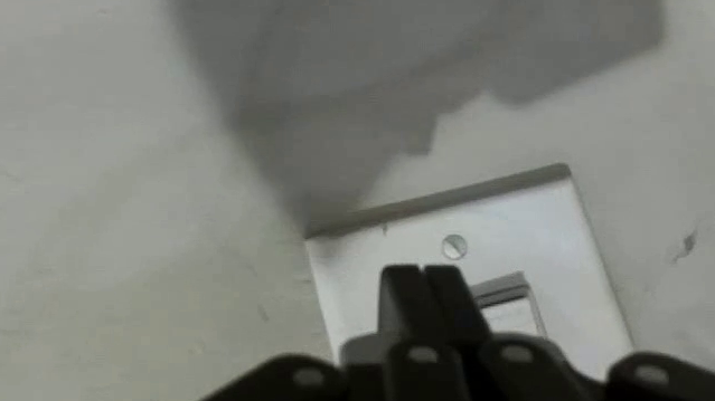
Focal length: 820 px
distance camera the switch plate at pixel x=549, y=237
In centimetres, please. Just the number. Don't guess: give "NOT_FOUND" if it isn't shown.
23.8
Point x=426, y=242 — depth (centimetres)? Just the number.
23.3
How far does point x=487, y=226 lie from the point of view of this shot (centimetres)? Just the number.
23.7
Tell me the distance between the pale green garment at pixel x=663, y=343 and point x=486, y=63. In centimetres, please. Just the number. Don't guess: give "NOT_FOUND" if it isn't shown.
NOT_FOUND
